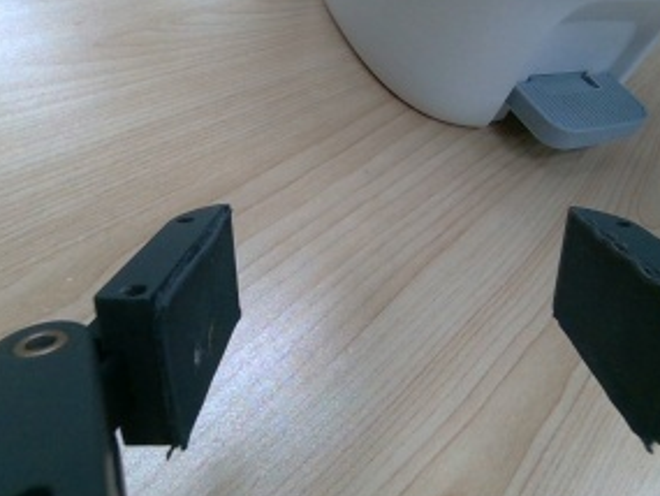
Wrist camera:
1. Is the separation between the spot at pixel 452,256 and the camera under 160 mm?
No
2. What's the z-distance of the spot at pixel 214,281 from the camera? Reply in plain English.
In camera coordinates, the spot at pixel 214,281 has a depth of 9.7 cm.
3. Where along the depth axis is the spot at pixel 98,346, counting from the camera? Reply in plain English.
The distance between the lens and the spot at pixel 98,346 is 7.7 cm.
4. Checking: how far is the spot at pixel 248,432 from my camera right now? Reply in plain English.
From the viewpoint of this photo, the spot at pixel 248,432 is 14.9 cm away.
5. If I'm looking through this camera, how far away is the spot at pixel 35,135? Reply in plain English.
Along the camera's viewing axis, the spot at pixel 35,135 is 19.9 cm out.
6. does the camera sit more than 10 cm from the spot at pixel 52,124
Yes
